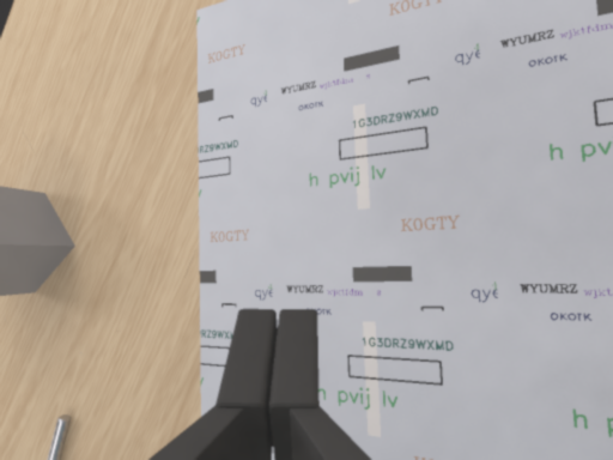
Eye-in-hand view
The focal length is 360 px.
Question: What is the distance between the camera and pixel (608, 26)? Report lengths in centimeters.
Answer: About 14.1 cm from the camera.

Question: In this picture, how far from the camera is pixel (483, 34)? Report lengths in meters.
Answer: I'd say 0.157 m.

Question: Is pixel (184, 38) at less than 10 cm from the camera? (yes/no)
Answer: no

